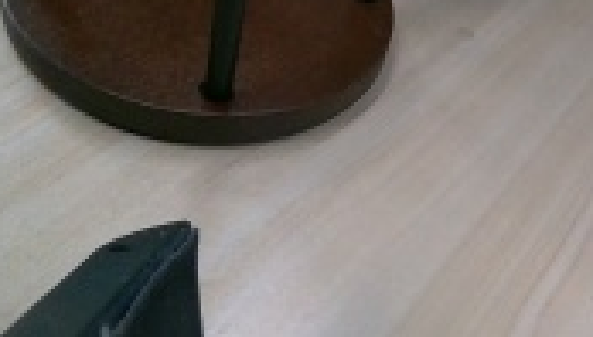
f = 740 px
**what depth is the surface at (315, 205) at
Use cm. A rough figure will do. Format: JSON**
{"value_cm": 19}

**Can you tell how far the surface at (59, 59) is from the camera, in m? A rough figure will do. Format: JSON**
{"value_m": 0.19}

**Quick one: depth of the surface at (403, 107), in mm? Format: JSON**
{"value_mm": 214}

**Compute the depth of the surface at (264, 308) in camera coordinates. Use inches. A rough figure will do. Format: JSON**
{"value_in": 6}

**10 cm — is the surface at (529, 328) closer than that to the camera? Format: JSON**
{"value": false}

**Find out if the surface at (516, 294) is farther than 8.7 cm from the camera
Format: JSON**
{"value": true}

